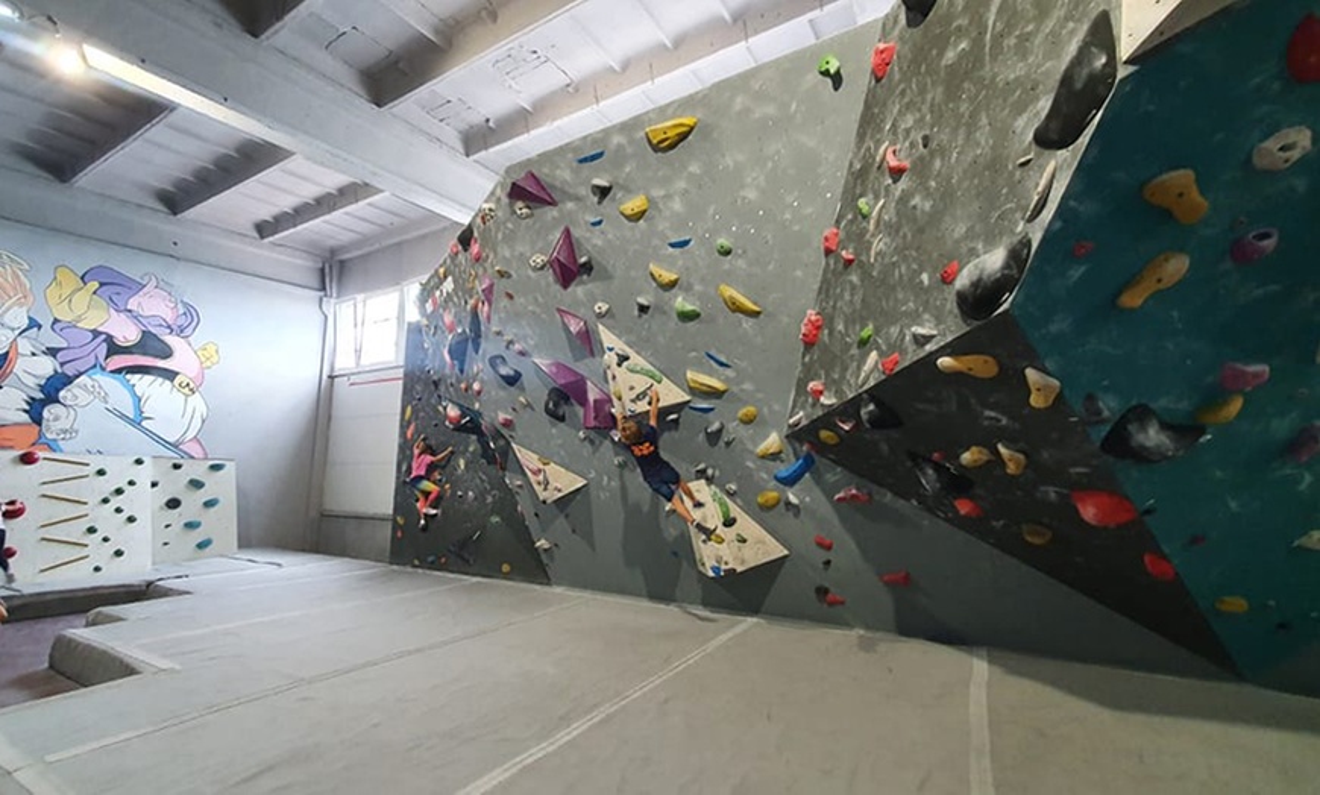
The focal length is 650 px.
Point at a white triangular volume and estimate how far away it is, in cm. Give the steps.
Pixel: (729, 537)
Endpoints: (689, 484), (760, 565)
Size in the image = √((760 - 689)² + (565 - 484)²) = 108 px
Real size ≈ 80.7 cm
Depth = focal length · real size / size in the image = 650 · 80.7 / 108 = 485.7 cm
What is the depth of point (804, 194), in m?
4.263
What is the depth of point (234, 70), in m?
6.018
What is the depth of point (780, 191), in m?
4.340
